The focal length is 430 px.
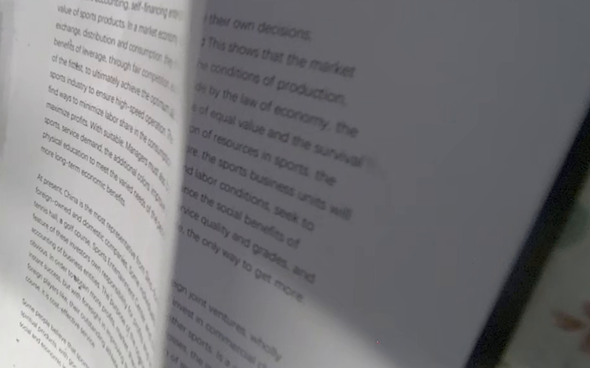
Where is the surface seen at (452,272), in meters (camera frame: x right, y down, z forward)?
(0.032, 0.018, 0.112)

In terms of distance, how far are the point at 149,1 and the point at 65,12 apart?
0.152ft

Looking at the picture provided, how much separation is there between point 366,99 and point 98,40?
0.322 ft

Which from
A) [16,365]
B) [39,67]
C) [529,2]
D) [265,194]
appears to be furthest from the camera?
[16,365]

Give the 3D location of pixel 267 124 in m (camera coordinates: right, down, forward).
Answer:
(-0.008, -0.016, 0.124)

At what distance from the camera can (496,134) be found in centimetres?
10.5

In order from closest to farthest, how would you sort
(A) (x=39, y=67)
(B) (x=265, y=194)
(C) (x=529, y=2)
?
1. (C) (x=529, y=2)
2. (B) (x=265, y=194)
3. (A) (x=39, y=67)

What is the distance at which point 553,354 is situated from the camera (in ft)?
0.364

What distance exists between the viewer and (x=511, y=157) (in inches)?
4.14

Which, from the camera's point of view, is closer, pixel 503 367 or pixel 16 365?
pixel 503 367

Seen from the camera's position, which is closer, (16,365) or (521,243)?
(521,243)

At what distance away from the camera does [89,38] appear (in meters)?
0.148

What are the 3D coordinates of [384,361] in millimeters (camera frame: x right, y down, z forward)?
(19, 41, 120)

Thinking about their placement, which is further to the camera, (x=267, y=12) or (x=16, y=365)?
(x=16, y=365)

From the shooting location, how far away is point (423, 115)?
0.109 m

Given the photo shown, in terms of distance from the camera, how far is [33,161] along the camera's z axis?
17.0cm

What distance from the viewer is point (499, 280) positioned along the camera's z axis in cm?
11.0

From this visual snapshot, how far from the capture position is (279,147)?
124 millimetres

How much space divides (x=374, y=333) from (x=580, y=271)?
4.1cm

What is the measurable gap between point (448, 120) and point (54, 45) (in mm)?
143

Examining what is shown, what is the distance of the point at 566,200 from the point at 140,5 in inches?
4.75

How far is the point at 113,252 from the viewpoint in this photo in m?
0.156

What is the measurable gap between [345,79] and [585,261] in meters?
0.057
